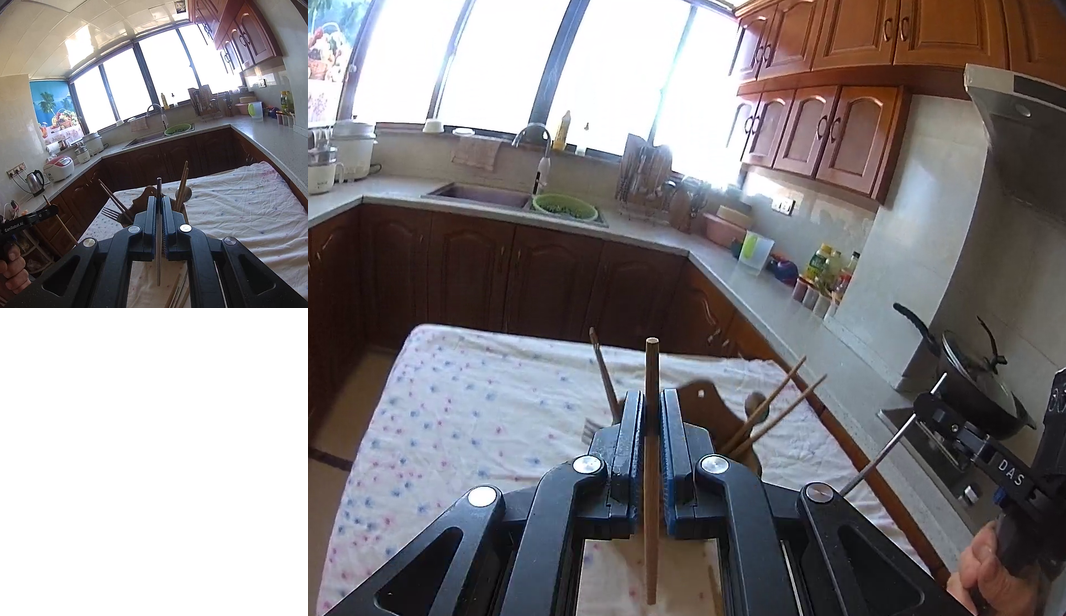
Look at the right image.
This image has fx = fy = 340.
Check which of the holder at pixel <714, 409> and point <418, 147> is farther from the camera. point <418, 147>
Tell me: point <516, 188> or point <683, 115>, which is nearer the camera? point <516, 188>
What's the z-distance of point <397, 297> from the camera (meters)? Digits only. 1.06
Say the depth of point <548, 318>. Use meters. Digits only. 1.36
